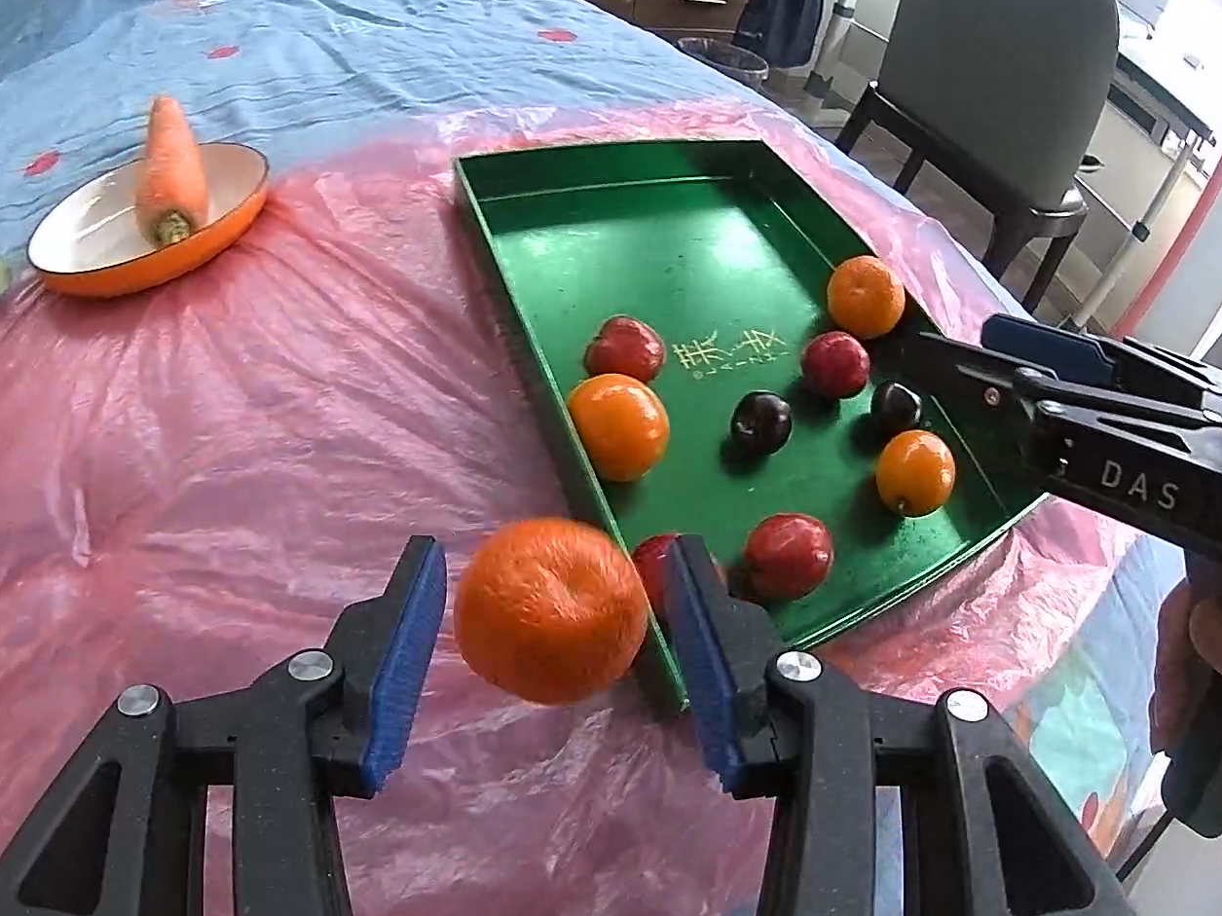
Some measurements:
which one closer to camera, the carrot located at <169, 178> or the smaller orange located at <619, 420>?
the smaller orange
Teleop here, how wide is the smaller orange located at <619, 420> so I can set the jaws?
34 mm
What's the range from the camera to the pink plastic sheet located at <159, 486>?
203 mm
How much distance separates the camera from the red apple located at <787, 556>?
197 mm
